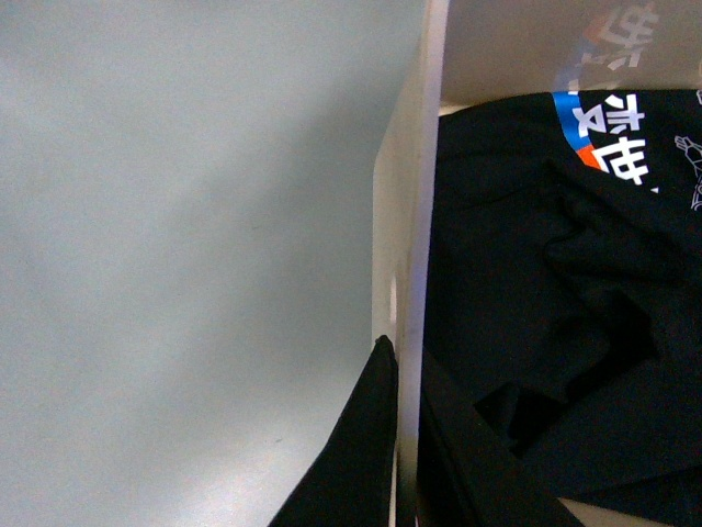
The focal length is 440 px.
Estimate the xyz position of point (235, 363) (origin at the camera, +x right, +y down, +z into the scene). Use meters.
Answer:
(-0.088, 0.072, 0.334)

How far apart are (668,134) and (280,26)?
29.2 cm

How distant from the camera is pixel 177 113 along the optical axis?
349mm

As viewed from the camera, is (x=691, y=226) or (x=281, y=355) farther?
(x=281, y=355)

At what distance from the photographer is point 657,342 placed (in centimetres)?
24.2

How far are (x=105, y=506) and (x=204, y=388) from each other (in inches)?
4.30

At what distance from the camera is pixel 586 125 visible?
0.843 ft

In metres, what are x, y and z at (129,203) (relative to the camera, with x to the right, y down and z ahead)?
(-0.172, -0.052, 0.339)

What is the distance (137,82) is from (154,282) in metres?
0.161

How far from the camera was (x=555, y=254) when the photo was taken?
0.833ft

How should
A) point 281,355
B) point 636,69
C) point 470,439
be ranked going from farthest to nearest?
point 281,355 > point 636,69 > point 470,439

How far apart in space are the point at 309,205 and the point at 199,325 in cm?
12.6

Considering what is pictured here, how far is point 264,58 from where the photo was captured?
1.168 ft

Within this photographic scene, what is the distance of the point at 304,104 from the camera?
354 mm

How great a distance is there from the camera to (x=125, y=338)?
333mm

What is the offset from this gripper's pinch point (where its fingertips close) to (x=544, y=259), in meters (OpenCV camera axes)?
(0.105, -0.024, 0.157)

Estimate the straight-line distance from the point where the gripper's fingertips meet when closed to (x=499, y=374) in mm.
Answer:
168

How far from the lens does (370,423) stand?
69mm

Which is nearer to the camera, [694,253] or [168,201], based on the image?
[694,253]

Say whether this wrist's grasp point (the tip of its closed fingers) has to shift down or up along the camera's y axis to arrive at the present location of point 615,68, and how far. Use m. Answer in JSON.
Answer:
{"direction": "up", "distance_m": 0.124}

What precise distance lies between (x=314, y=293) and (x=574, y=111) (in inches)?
8.37

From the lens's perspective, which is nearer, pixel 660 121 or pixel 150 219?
pixel 660 121

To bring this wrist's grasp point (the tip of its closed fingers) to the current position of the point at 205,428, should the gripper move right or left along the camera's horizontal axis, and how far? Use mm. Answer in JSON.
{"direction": "left", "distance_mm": 119}

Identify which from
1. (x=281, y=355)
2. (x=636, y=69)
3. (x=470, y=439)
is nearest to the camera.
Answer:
(x=470, y=439)

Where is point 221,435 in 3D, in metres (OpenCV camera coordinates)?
(-0.097, 0.123, 0.325)

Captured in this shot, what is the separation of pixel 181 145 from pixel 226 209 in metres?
0.063

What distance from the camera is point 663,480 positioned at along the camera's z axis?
24.0cm
